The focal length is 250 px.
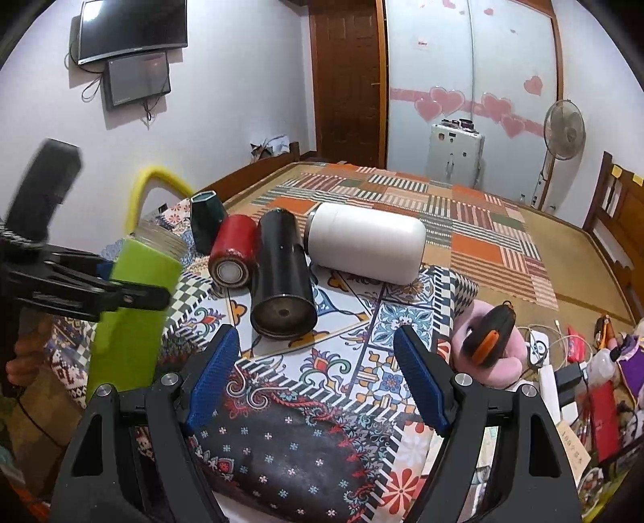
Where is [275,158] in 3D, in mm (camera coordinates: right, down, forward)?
(-215, -593, 1259)

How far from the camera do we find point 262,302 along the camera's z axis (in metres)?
0.21

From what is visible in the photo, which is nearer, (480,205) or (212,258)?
(212,258)

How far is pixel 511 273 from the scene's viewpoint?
1.868ft

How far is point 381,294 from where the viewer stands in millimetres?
292

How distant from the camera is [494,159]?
147.2cm

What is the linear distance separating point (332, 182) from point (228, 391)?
3.507 ft

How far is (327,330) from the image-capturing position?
255 mm

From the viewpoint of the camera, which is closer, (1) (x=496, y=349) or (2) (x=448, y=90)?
(1) (x=496, y=349)

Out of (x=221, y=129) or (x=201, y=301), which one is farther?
(x=221, y=129)

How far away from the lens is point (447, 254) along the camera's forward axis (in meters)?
0.65

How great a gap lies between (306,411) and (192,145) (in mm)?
1689

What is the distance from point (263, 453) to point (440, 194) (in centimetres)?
115.6

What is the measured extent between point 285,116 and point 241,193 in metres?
1.66

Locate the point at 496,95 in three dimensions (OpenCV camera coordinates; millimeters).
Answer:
(1377, -1299, 1158)

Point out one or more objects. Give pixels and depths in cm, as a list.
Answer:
- red cup (234,254): 28.0 cm
- black cup (280,270): 23.9 cm
- patchwork cloth (306,386): 20.4 cm
- dark green cup (206,223): 36.0 cm
- white cup (366,241): 26.6 cm
- bed (443,209): 87.3 cm

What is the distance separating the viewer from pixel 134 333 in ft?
0.50

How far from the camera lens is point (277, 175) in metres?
1.25
